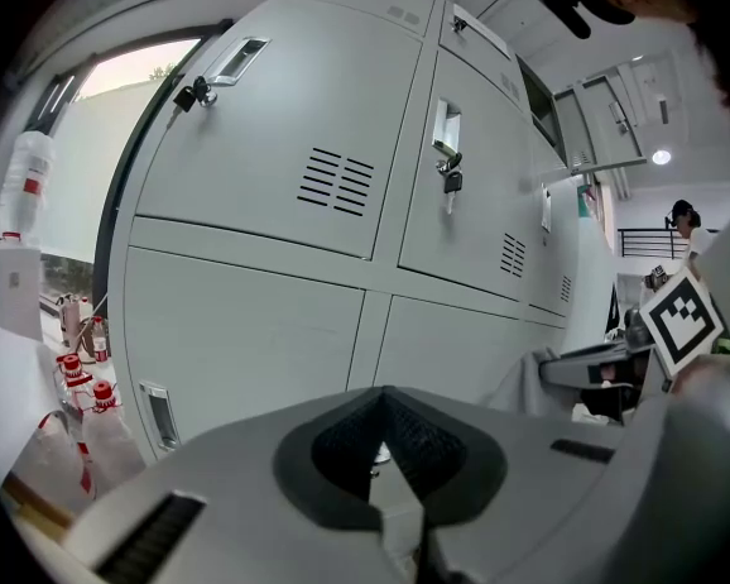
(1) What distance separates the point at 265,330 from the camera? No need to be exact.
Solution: Roughly 170 mm from the viewpoint.
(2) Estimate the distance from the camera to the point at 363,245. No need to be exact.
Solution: 190 mm.
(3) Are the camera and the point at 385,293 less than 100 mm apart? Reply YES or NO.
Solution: NO.
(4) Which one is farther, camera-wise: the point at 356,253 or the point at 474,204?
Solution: The point at 474,204, it's more distant.
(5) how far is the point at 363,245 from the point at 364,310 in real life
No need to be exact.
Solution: Close to 66 mm.
